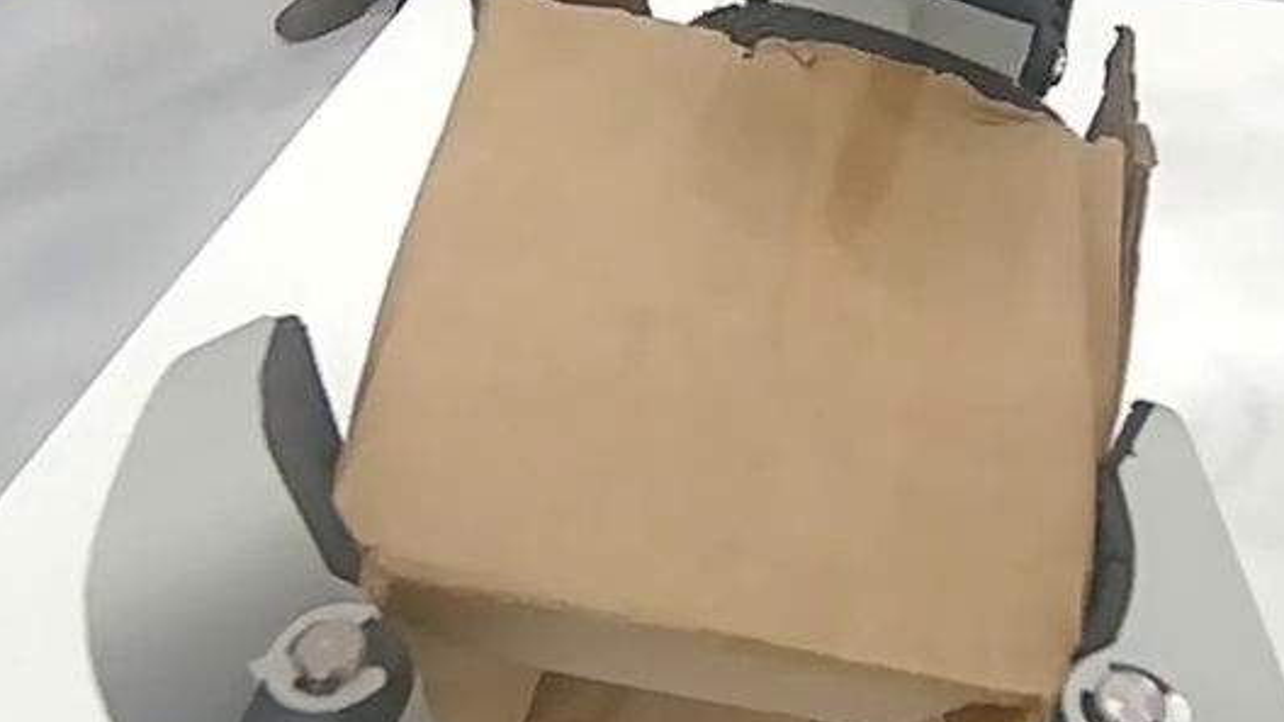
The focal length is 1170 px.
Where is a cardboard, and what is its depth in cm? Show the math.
Position in the image: (740, 395)
Endpoints: (379, 312), (1092, 507)
Apparent size = sqrt((1092 - 379)^2 + (507 - 312)^2) = 739 px
Real size ≈ 7.1 cm
Depth = focal length * real size / apparent size = 1170 * 7.1 / 739 = 11.2 cm
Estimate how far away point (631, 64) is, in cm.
12.8
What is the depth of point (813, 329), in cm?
11.7
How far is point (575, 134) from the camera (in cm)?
12.6
